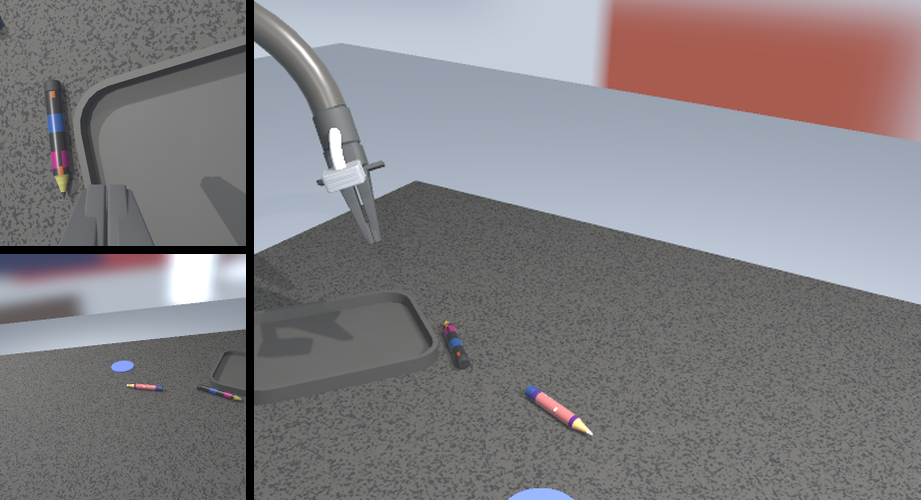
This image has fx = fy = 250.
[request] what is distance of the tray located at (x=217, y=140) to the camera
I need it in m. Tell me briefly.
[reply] 0.232 m, roughly.
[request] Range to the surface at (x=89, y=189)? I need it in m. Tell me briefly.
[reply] 0.086 m or so.
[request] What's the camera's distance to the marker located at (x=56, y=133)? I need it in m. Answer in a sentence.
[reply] It's 0.255 m away.
